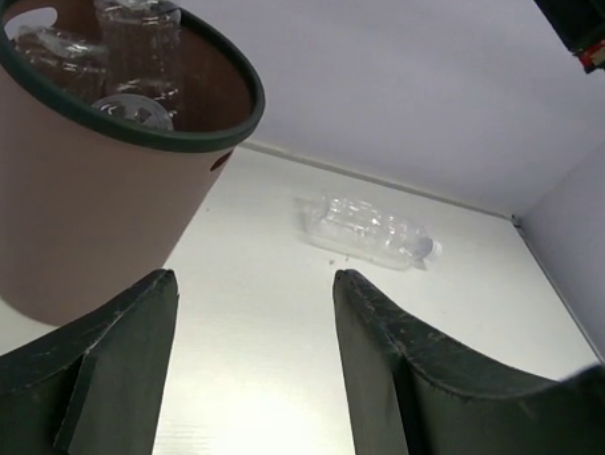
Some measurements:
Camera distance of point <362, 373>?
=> 10.6 centimeters.
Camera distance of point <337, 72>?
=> 78.3 centimeters.
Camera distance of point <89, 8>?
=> 40.5 centimeters.
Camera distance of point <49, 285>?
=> 40.6 centimeters.
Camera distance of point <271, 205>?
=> 72.3 centimeters.
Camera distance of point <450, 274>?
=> 82.4 centimeters.
